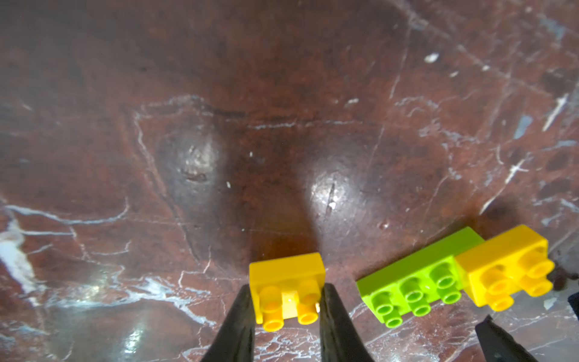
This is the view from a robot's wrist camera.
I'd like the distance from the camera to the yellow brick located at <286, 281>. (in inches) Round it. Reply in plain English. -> Looks like 3 in.
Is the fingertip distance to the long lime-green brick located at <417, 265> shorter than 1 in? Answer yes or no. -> No
